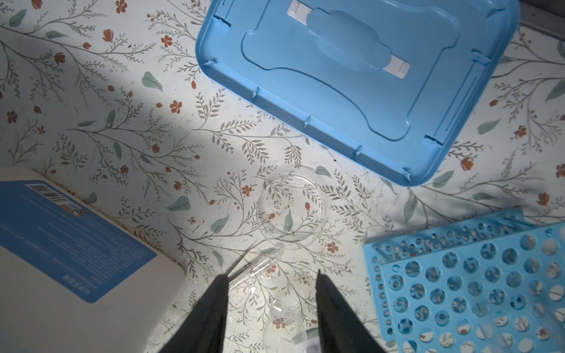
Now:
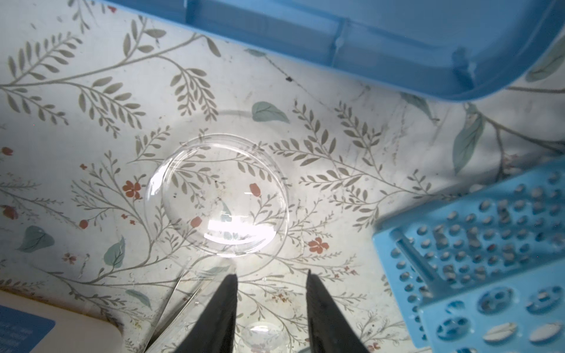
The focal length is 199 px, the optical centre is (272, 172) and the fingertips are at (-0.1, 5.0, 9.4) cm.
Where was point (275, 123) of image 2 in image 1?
[325, 176]
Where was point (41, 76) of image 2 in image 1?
[232, 132]
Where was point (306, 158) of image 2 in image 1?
[335, 196]
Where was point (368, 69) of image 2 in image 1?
[368, 165]
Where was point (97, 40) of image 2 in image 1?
[262, 126]
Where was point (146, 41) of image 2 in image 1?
[281, 131]
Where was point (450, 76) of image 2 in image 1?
[402, 176]
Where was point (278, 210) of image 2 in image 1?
[316, 220]
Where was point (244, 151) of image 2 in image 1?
[307, 186]
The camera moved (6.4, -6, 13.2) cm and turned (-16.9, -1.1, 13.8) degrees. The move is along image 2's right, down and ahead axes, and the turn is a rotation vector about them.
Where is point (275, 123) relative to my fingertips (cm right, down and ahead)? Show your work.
In image 1: (325, 176)
Lens distortion: small
Without the rotation = (325, 176) rotated by (16.9, 1.1, -13.8) degrees = (324, 102)
Parallax in x = 324 - 275 = 49 px
Pixels from centre = 324 - 272 = 52 px
Depth = (focal length * move right - pixels from centre * move ahead) / parallax = (199 * 6.4 - 52 * 13.2) / 49 = (1273.6 - 686.4) / 49 = 587.2 / 49 = 12.0 cm
Right of the camera: about 0.2 cm
Down from the camera: about -2.7 cm
From the fingertips = (right, down, depth) - fingertips = (0.2, -2.7, 12.0) - (-0.1, 5.0, 9.4) = (0.3, -7.7, 2.6) cm
Between the fingers? no
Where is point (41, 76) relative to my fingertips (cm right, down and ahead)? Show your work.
In image 1: (232, 132)
Lens distortion: small
Without the rotation = (232, 132) rotated by (16.9, 1.1, -13.8) degrees = (215, 78)
Parallax in x = 215 - 41 = 174 px
Pixels from centre = 215 - 272 = -57 px
Depth = (focal length * move right - pixels from centre * move ahead) / parallax = (199 * 6.4 - (-57) * 13.2) / 174 = (1273.6 - (-752.4)) / 174 = 2026 / 174 = 11.6 cm
Right of the camera: about -13.6 cm
Down from the camera: about -5.3 cm
From the fingertips = (right, down, depth) - fingertips = (-13.6, -5.3, 11.6) - (-0.1, 5.0, 9.4) = (-13.5, -10.3, 2.2) cm
Between the fingers? no
